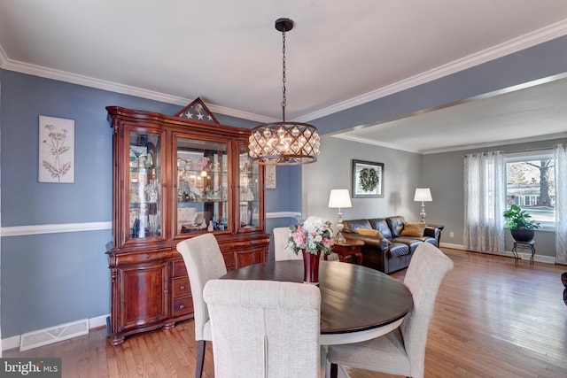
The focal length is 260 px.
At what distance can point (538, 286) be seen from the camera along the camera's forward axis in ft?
12.6

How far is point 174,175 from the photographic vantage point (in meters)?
2.70

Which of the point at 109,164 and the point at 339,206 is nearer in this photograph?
the point at 109,164

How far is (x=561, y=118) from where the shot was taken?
13.1ft

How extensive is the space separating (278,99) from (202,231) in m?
1.77

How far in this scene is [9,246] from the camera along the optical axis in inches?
89.4

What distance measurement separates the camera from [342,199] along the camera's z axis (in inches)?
169

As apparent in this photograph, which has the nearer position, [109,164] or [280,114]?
[109,164]

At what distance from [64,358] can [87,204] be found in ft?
4.34

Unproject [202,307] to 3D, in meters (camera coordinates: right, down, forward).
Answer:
(-0.54, 0.80, 1.77)

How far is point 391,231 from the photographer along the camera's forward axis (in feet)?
17.6

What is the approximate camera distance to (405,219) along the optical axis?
629 cm

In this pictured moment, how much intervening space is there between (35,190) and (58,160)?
1.05ft

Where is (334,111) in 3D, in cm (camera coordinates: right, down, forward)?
(66, -100, 342)

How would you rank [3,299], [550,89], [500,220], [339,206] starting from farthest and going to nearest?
1. [500,220]
2. [339,206]
3. [550,89]
4. [3,299]

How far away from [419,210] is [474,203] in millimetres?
1195

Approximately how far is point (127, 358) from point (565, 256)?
713cm

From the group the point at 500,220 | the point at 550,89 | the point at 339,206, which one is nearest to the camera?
the point at 550,89

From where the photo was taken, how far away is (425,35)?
1.90m

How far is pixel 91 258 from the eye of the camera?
2611 mm

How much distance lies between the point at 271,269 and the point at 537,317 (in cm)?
303

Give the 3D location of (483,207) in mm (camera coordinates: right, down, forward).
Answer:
(4452, 415, 5879)

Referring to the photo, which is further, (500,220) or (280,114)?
(500,220)
